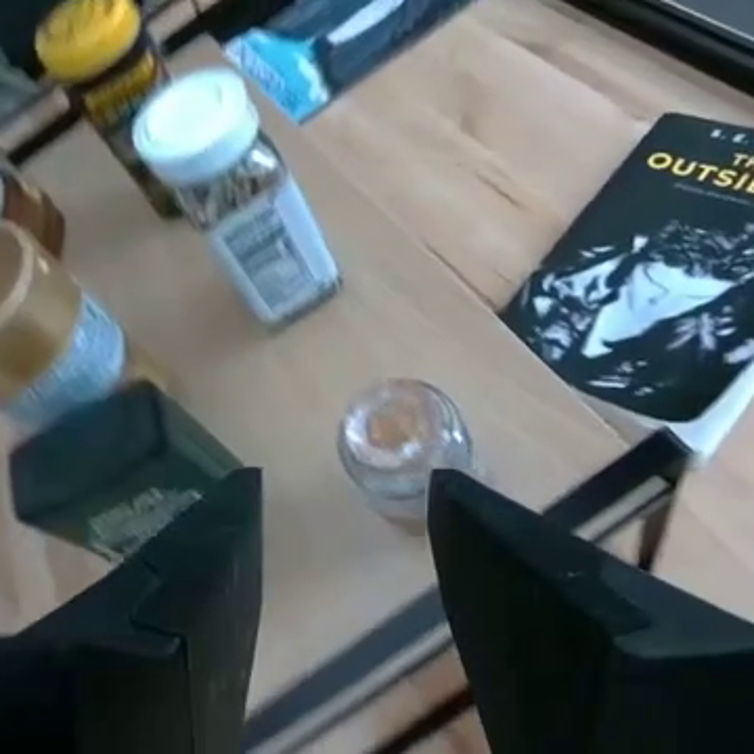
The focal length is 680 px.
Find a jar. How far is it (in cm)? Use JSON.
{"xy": [206, 149], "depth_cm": 23.3}
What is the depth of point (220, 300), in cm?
34.2
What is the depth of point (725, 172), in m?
0.412
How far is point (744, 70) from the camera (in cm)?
45.1
